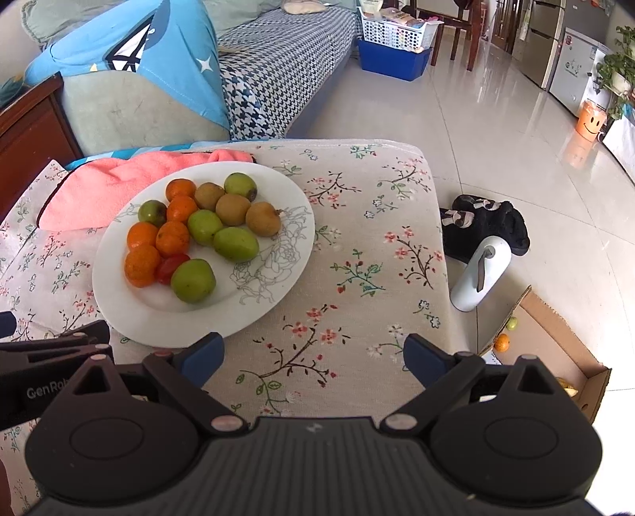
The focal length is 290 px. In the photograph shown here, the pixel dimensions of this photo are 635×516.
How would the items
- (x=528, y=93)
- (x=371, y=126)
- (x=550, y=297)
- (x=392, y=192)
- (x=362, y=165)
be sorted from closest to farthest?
(x=392, y=192) < (x=362, y=165) < (x=550, y=297) < (x=371, y=126) < (x=528, y=93)

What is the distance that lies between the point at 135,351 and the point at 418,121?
3.988ft

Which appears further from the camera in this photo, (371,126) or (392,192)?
(371,126)

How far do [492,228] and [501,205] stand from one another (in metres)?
0.082

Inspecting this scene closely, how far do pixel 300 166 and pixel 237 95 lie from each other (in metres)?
0.212

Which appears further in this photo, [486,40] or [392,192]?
[486,40]

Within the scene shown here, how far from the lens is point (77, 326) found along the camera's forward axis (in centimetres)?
19.6

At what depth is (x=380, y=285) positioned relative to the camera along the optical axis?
22.1 centimetres

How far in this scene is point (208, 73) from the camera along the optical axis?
31.1cm

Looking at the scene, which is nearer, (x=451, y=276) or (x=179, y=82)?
(x=179, y=82)

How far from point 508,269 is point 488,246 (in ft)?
0.890

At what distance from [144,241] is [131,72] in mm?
279

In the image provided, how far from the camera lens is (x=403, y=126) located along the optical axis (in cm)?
101.5

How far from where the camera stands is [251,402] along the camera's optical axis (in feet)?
0.557

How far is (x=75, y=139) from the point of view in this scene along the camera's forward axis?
385mm

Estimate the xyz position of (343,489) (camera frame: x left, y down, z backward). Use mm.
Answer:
(-5, 37, -39)

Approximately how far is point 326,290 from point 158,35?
36.7 centimetres

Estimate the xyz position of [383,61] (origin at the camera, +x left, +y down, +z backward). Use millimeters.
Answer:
(-396, -1147, -1322)

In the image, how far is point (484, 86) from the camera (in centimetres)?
145.7

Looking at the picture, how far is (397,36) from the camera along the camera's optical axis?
1151mm

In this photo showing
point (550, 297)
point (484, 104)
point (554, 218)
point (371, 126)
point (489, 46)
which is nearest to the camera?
point (550, 297)

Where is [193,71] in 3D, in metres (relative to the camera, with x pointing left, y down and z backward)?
(0.152, -0.248, -0.292)

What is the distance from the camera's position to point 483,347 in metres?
0.499
